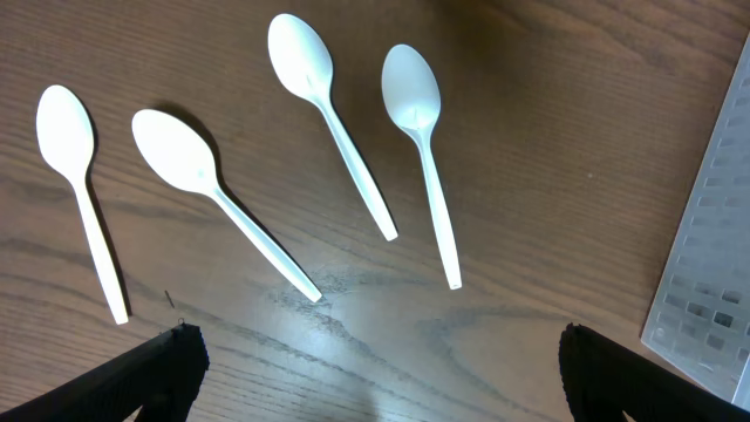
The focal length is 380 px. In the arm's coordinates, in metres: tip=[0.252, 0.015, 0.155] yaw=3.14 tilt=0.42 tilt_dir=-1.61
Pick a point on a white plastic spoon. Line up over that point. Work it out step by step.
White plastic spoon: pixel (410, 83)
Going straight down, the gripper lands at: (372, 253)
Gap right in the picture ≈ 0.025 m
Gap up in the picture ≈ 0.115 m
Picture right, in the arm's axes = (cos(yaw), sin(yaw)) = (cos(3.14), sin(3.14)) = (-1.000, 0.002)
Picture up, in the arm's axes = (-sin(yaw), cos(yaw)) = (-0.002, -1.000)
Move = gap right · picture right + gap up · picture up = 0.025 · (-1.000, 0.002) + 0.115 · (-0.002, -1.000) = (-0.025, -0.115) m
New position = tip + move = (0.252, 0.015) + (-0.025, -0.115) = (0.227, -0.100) m
Length of the move = √((-0.025)² + (-0.115)²) = 0.118 m
Already lined up (within 0.02 m)? 0.118 ≥ 0.02, so no
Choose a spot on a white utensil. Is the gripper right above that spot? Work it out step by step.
White utensil: pixel (300, 58)
Going straight down, the gripper lands at: (372, 253)
Gap right in the picture ≈ -0.048 m
Gap up in the picture ≈ 0.130 m
Picture right, in the arm's axes = (cos(yaw), sin(yaw)) = (cos(3.14), sin(3.14)) = (-1.000, 0.002)
Picture up, in the arm's axes = (-sin(yaw), cos(yaw)) = (-0.002, -1.000)
Move = gap right · picture right + gap up · picture up = -0.048 · (-1.000, 0.002) + 0.130 · (-0.002, -1.000) = (0.048, -0.130) m
New position = tip + move = (0.252, 0.015) + (0.048, -0.130) = (0.300, -0.115) m
Length of the move = √(0.048² + (-0.130)²) = 0.139 m
Lined up (within 0.02 m)? 0.139 ≥ 0.02, so no
